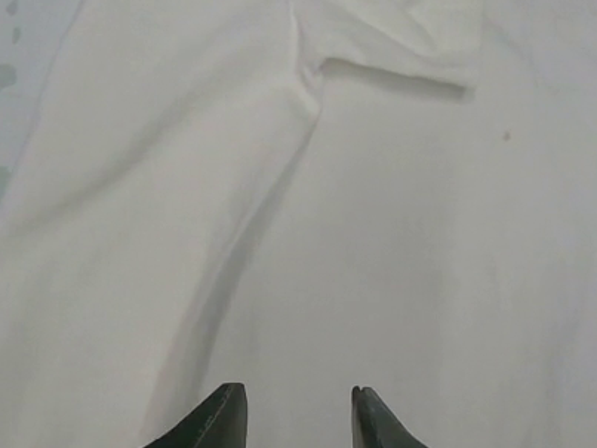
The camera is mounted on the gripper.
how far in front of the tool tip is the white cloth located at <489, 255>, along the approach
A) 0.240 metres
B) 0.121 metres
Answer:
B)
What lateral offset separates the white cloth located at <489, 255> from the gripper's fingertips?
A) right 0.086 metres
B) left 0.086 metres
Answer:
A)
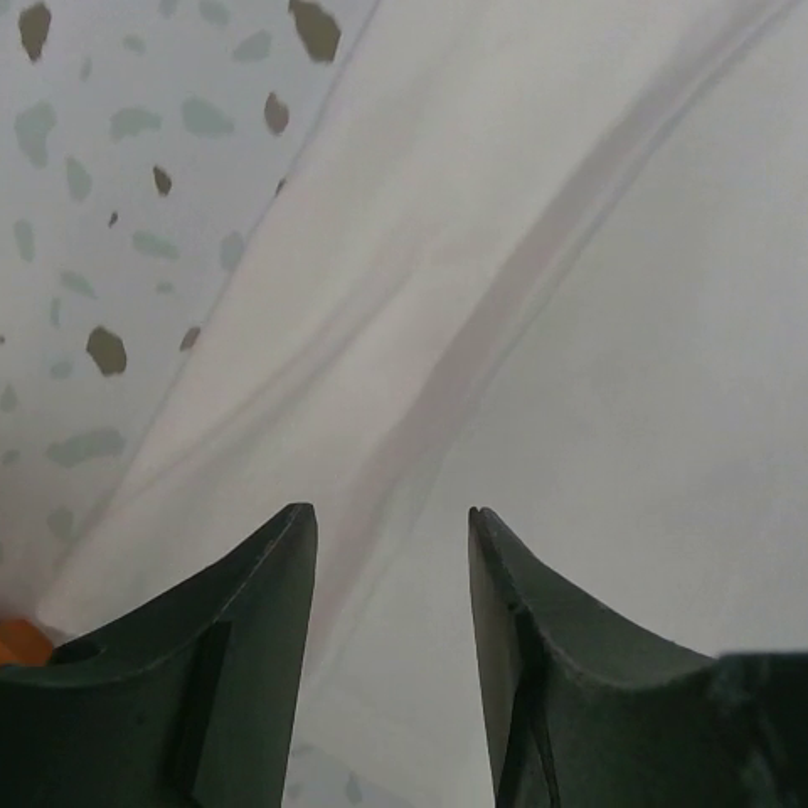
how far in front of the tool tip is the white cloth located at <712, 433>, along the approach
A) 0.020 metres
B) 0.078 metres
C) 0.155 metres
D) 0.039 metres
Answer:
B)
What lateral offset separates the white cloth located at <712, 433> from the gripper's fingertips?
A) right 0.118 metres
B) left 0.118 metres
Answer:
A)
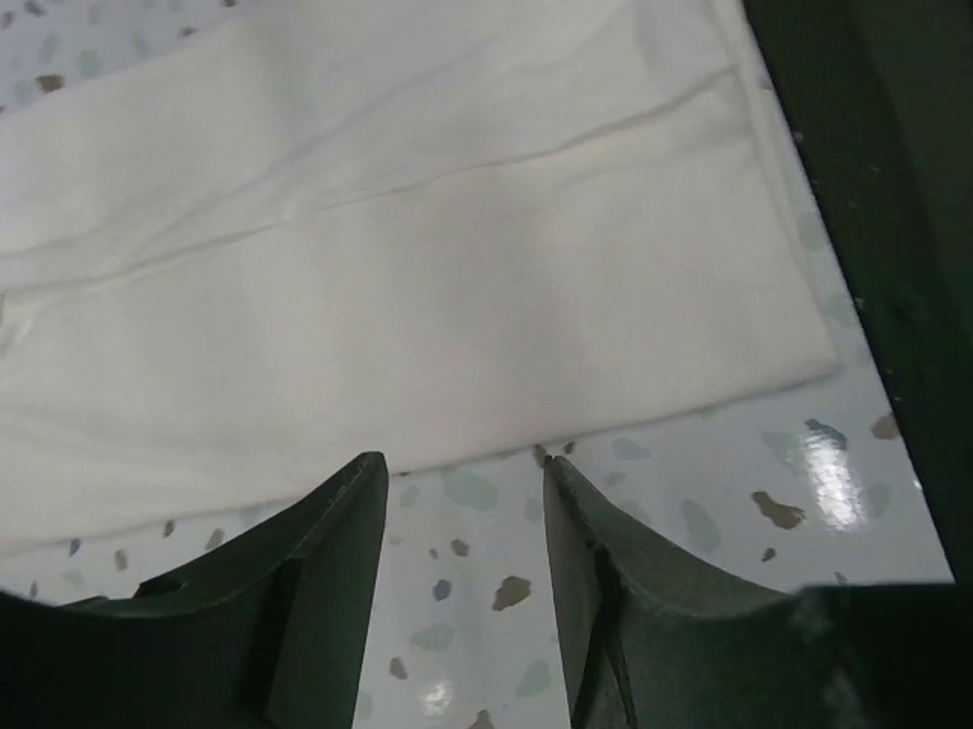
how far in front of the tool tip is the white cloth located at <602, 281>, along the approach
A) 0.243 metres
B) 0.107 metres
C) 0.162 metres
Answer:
B)
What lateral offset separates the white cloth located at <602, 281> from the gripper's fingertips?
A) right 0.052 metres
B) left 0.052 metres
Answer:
A)
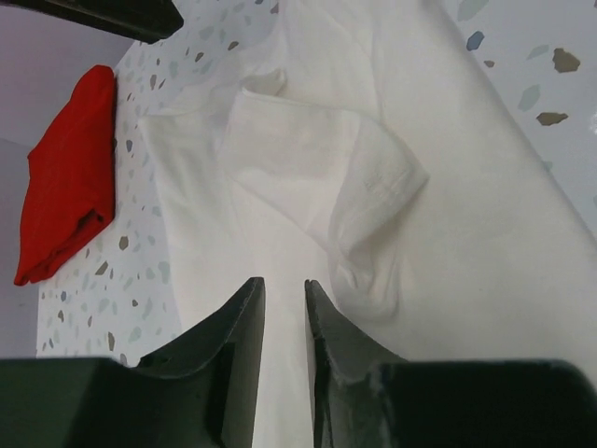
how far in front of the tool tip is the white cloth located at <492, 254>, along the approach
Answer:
0.011 metres.
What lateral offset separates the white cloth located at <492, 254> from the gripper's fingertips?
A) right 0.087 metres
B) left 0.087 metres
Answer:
A)
